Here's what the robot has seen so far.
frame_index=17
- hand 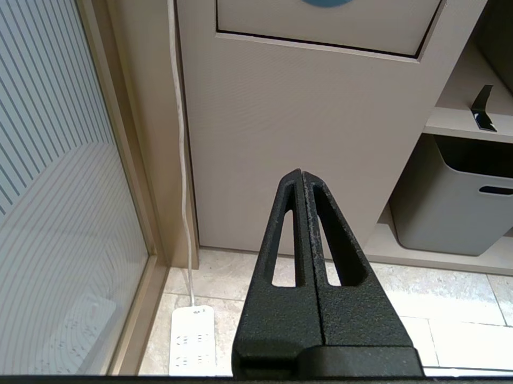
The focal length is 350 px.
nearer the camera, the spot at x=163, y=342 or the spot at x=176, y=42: spot at x=176, y=42
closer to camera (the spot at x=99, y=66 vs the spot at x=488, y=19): spot at x=99, y=66
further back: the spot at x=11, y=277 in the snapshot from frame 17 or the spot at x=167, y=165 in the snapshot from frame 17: spot at x=167, y=165 in the snapshot from frame 17
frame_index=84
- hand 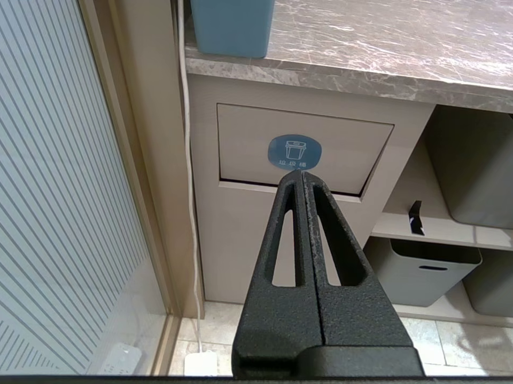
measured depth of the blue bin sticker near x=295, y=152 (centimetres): 68.1
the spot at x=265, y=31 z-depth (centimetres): 45.7
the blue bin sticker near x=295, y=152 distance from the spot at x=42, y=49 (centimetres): 44.2
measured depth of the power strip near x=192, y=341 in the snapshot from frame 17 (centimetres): 76.1
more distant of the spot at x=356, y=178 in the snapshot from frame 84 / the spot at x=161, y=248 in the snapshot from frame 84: spot at x=161, y=248 in the snapshot from frame 84
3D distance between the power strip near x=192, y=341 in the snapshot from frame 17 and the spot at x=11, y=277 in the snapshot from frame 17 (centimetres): 48.2
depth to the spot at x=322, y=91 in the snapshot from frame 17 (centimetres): 56.9
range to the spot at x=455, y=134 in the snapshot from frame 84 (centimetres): 91.2
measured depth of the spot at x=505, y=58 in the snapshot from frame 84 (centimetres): 56.7
